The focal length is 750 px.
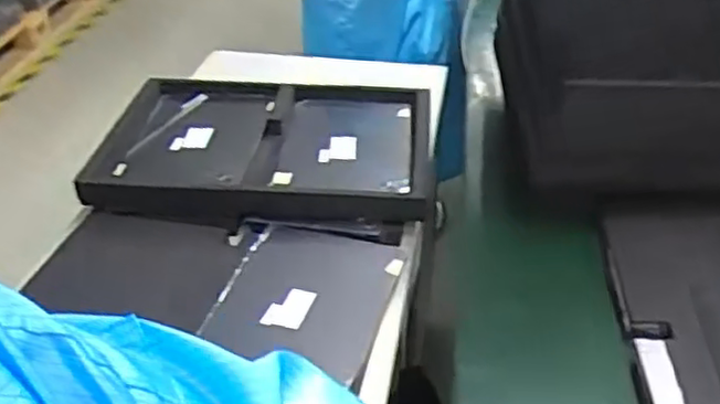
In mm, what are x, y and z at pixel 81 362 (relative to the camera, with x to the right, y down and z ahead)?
(-106, 61, 284)

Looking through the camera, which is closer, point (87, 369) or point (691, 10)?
point (87, 369)

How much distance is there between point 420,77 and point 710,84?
2.254 feet

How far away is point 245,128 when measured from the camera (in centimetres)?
98.2

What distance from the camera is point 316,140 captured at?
3.135 ft

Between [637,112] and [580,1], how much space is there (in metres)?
0.107

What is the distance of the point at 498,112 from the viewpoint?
925mm

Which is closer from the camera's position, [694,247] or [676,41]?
[676,41]

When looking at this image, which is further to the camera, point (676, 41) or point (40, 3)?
point (40, 3)

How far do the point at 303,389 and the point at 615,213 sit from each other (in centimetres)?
40.7

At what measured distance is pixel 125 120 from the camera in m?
0.974

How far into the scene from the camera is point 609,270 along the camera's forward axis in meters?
0.633

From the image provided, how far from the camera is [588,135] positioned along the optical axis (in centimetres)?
64.1

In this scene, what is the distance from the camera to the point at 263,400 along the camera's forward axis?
32.7cm

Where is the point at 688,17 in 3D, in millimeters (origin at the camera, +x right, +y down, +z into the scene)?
(251, -141, 570)

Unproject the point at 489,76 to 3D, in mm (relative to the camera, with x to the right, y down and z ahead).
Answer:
(167, -161, 959)

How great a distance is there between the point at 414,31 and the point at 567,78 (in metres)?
0.809

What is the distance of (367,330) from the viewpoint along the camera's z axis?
0.800 m

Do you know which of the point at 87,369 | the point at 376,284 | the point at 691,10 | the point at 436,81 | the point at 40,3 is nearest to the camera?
the point at 87,369

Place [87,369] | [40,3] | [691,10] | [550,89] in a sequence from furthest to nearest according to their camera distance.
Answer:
1. [40,3]
2. [550,89]
3. [691,10]
4. [87,369]

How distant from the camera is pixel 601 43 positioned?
0.586 m

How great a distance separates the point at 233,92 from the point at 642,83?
0.626 m

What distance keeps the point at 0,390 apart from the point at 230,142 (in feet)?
2.359
